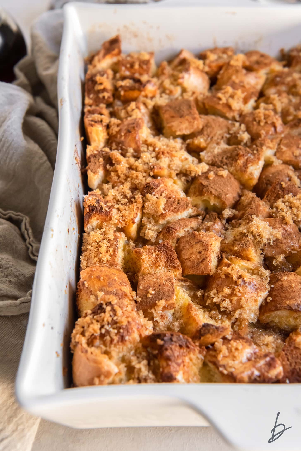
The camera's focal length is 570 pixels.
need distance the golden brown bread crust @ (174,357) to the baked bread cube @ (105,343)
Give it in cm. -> roughly 3.8 cm
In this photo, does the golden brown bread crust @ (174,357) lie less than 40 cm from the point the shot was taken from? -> yes
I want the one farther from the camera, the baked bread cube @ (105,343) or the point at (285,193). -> the point at (285,193)
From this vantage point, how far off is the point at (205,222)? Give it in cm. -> roughly 39.2 cm
